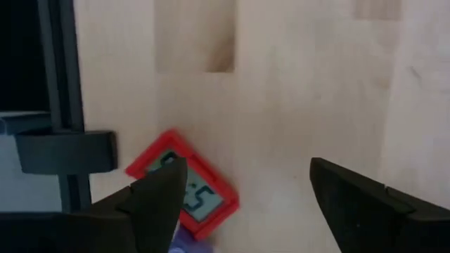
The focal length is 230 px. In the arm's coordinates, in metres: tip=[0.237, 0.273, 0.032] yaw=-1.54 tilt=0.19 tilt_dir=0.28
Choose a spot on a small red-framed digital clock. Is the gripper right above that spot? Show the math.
Small red-framed digital clock: pixel (211, 197)
Where the gripper would land: (246, 146)
Error right in the picture ≈ -0.021 m
Error up in the picture ≈ -0.032 m
Picture right, in the arm's axes = (cos(yaw), sin(yaw)) = (cos(-1.54), sin(-1.54)) = (0.031, -1.000)
Picture up, in the arm's axes = (-sin(yaw), cos(yaw)) = (1.000, 0.031)
Move = error right × picture right + error up × picture up = -0.021 × (0.031, -1.000) + (-0.032) × (1.000, 0.031) = (-0.033, 0.020) m
Goal = tip + move = (0.237, 0.273) + (-0.033, 0.020) = (0.204, 0.293) m
Distance to move = √((-0.033)² + 0.020²) = 0.039 m
Lined up (within 0.02 m)? 0.039 ≥ 0.02, so no
